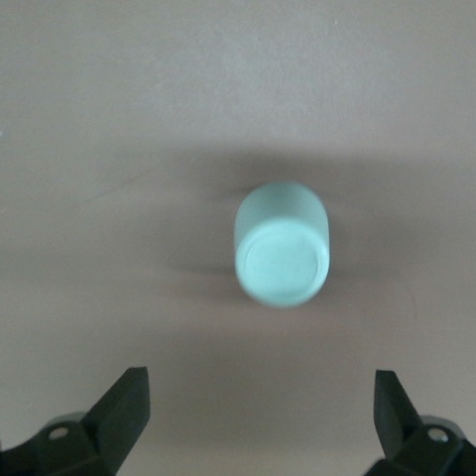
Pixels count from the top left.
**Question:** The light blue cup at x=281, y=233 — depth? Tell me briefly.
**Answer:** The light blue cup at x=281, y=233 is at a depth of 0.23 metres.

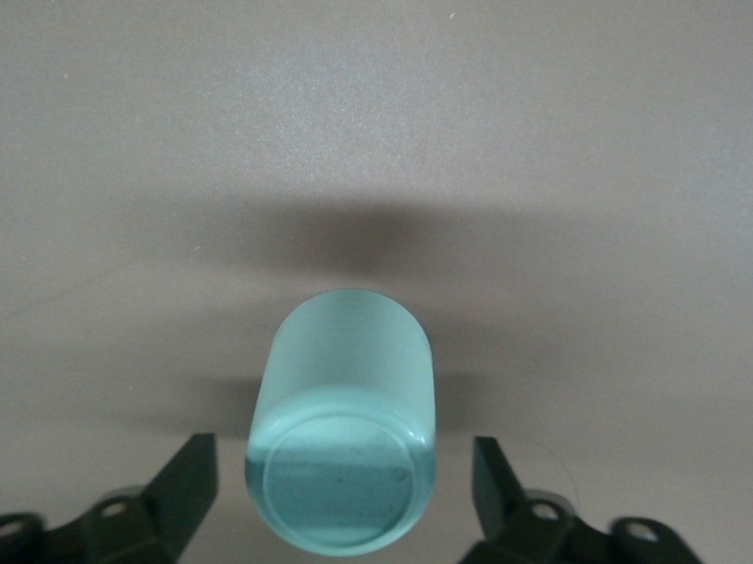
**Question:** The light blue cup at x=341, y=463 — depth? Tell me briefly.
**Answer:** The light blue cup at x=341, y=463 is at a depth of 0.13 metres.

